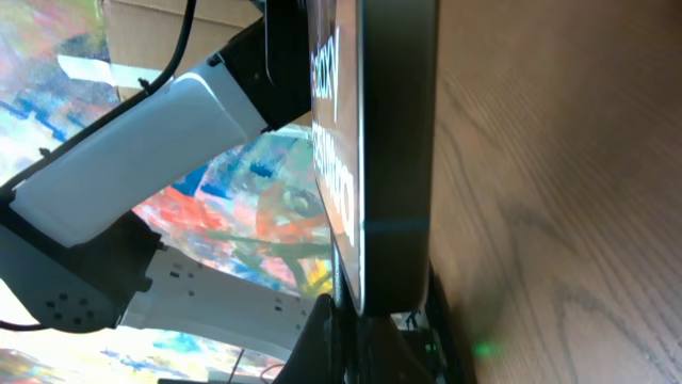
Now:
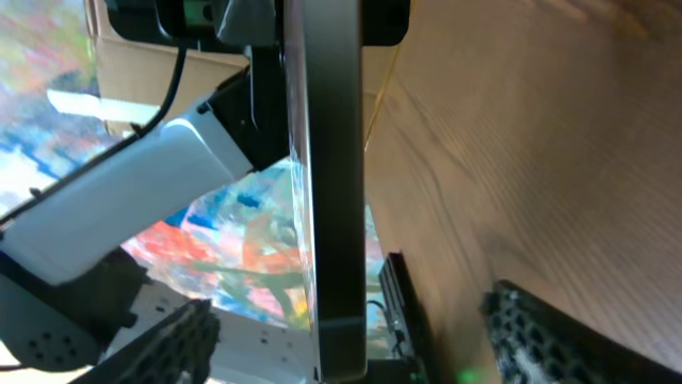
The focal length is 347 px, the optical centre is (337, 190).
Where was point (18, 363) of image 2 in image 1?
[36, 323]
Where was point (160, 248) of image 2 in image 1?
[174, 216]
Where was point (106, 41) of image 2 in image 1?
[113, 2]
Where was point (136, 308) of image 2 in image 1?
[151, 273]
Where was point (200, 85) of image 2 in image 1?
[209, 46]
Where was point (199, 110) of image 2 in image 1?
[210, 62]
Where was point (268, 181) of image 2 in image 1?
[281, 151]
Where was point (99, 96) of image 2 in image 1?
[109, 61]
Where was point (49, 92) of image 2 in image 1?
[59, 57]
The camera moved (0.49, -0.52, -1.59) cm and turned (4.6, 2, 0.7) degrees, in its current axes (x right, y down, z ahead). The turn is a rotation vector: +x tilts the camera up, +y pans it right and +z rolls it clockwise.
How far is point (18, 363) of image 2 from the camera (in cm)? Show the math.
Same point in image 1: (36, 323)
Lens distortion: small
With the camera's turn undone = (36, 323) rotated by (-4.6, -2, -0.7) degrees = (4, 365)
Disparity in x = 4 - 18 = -14 px
Pixels from centre = 4 - 337 = -333 px
Depth = (focal length * move right - pixels from centre * move ahead) / disparity = (347 * 0.49 - (-333) * (-1.59)) / (-14) = (170.03 - 529.47) / (-14) = -359.44 / (-14) = 25.7 cm
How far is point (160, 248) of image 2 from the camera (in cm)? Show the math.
Same point in image 1: (174, 216)
Lens distortion: small
With the camera's turn undone = (174, 216) rotated by (-4.6, -2, -0.7) degrees = (158, 247)
Disparity in x = 158 - 160 = -2 px, too small to triangulate
Depth by eye ~ 103.3 cm
